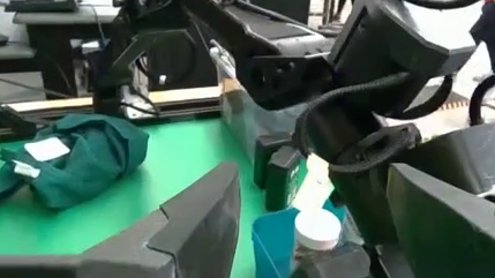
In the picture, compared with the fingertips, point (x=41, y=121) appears higher.
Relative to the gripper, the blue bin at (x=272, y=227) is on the left.
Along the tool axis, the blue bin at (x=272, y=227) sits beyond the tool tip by 27.6 centimeters.
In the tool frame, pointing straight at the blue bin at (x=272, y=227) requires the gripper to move down.
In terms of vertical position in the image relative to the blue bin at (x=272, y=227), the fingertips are further up.
